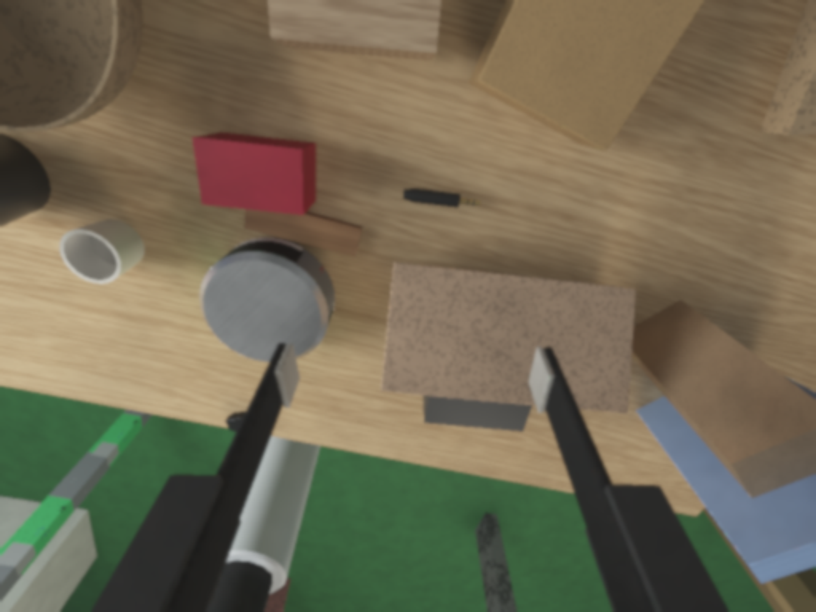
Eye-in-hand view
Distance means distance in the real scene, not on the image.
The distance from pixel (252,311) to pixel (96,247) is 12.0 cm.
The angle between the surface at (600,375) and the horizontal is 32°.
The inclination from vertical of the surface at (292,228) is 90°.
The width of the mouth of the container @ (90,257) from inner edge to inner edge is 3.2 cm.
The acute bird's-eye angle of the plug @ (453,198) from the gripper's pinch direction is 7°.
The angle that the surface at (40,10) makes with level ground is 0°.
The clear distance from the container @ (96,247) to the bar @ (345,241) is 7.5 cm.
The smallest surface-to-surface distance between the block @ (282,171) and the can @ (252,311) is 2.7 cm.
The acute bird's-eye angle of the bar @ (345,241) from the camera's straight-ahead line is 75°.
